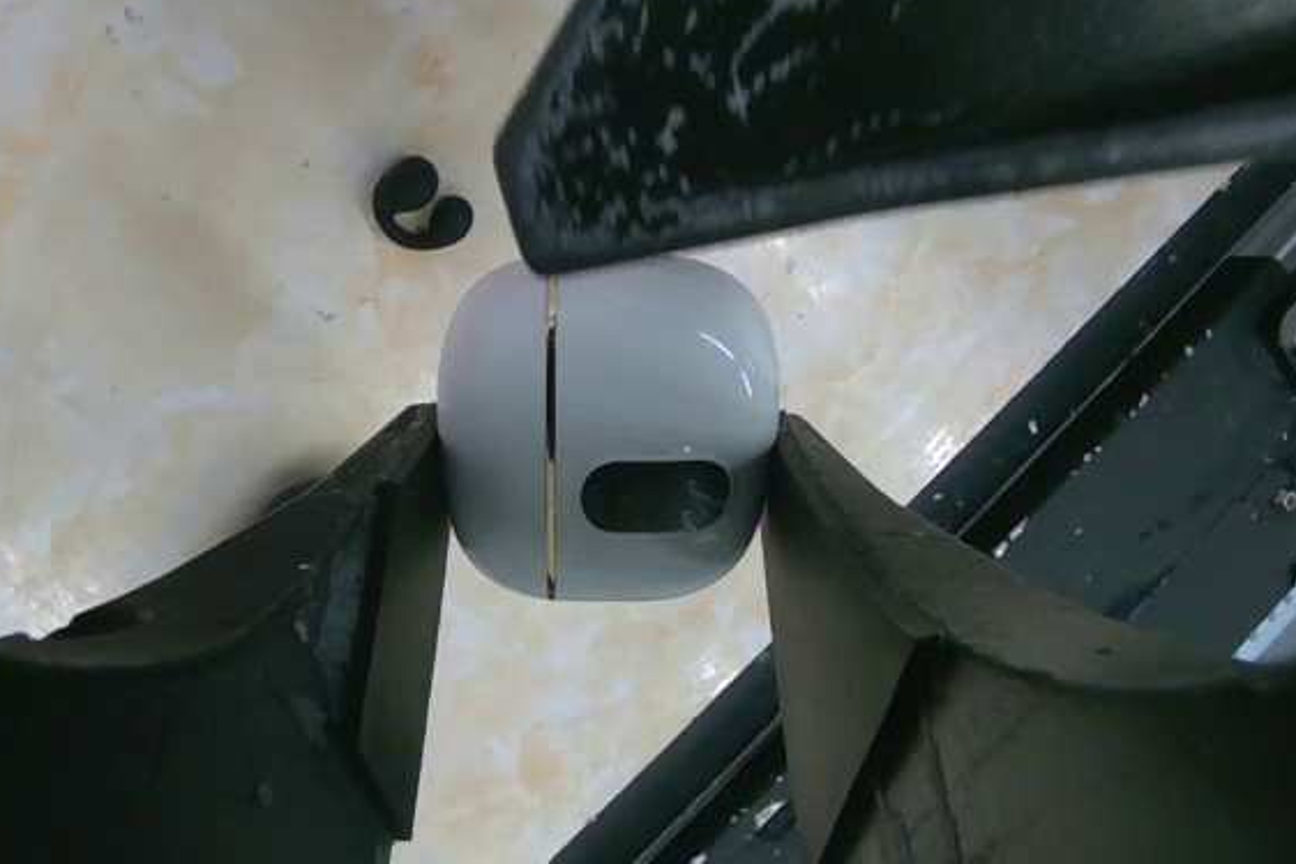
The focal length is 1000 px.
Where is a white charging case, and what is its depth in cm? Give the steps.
Location: (609, 367)
Edges: (439, 429), (775, 429)
Size in the image = 775 - 439 = 336 px
Physical size ≈ 4.2 cm
Depth = focal length · physical size / size in the image = 1000 · 4.2 / 336 = 12.5 cm
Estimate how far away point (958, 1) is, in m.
0.068
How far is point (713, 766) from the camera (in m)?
0.334
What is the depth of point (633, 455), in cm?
12.1
